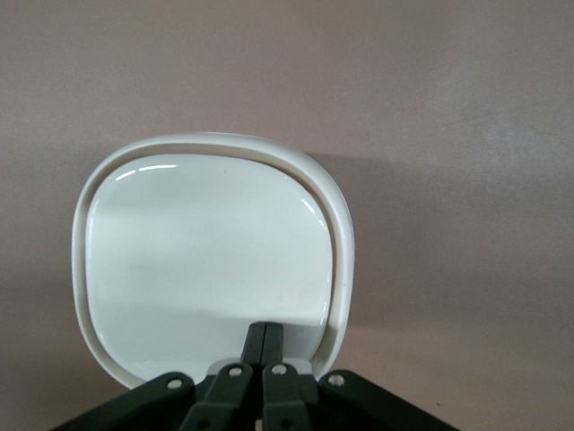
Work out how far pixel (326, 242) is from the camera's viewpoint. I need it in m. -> About 0.141m.
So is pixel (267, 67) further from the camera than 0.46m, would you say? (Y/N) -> N.
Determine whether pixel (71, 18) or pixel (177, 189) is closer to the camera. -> Pixel (177, 189).
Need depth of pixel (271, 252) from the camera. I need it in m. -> About 0.143m.
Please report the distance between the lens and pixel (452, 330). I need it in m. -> About 0.285m.
